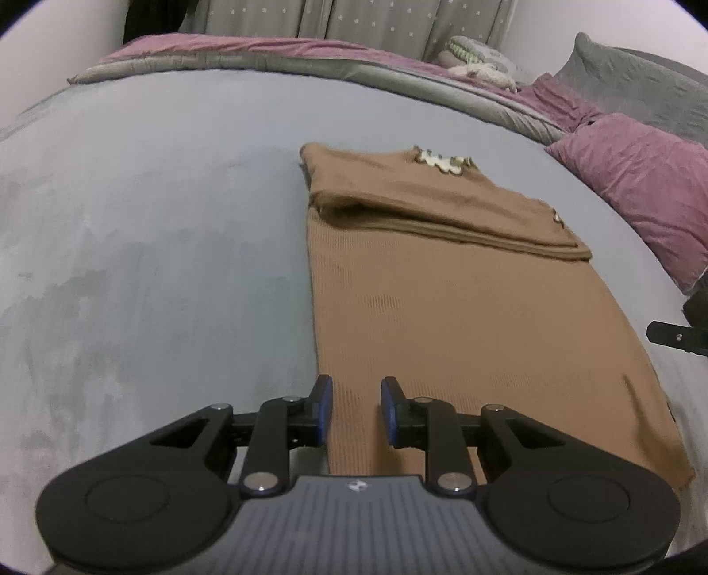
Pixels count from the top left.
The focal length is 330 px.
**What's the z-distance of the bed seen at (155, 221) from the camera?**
approx. 9.6 in

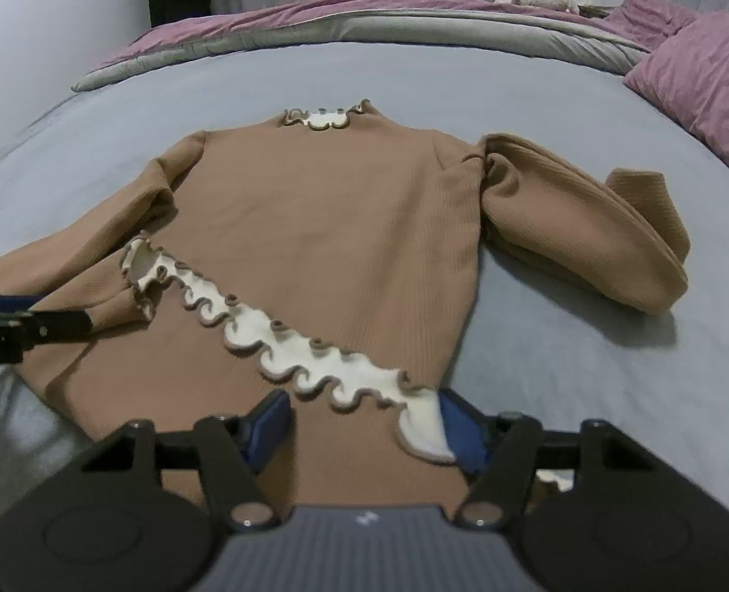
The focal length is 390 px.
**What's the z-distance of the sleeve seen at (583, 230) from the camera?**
approx. 7.5 in

